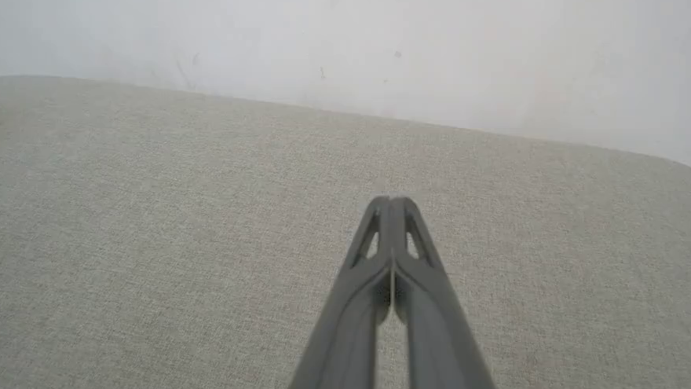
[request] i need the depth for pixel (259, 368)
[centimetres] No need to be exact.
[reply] about 24 cm
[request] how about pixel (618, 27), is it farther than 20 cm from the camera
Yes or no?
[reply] yes
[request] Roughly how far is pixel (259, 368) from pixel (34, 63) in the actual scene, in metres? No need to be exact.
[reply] about 0.85 m
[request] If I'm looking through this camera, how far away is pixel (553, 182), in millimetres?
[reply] about 372 mm
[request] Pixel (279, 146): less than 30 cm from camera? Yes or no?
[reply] no
